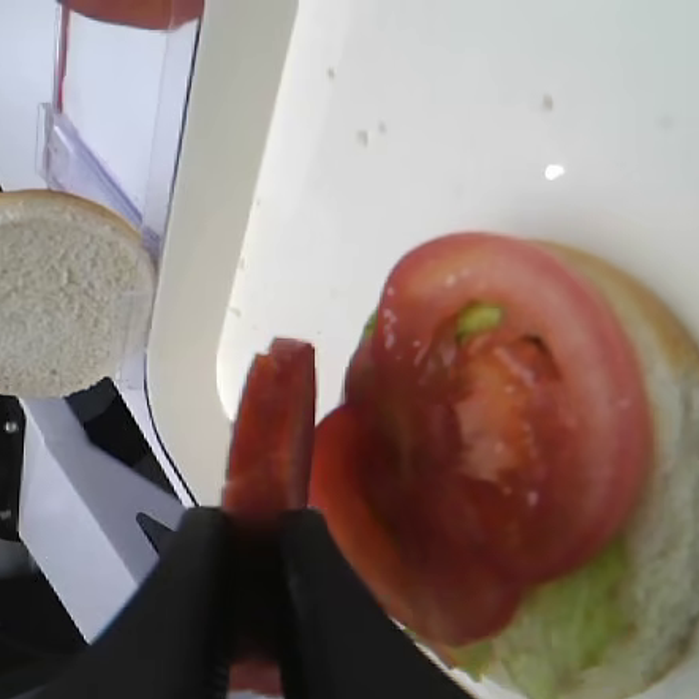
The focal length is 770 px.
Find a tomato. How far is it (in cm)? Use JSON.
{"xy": [506, 430], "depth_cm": 13.5}
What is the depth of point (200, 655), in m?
0.082
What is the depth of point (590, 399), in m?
0.121
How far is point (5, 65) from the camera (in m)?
0.453
